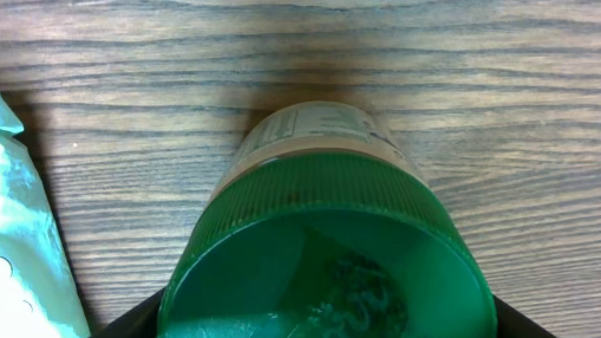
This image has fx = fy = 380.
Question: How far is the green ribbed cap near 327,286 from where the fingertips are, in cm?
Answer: From the end effector fingertips to the green ribbed cap near 327,286 it is 2.6 centimetres.

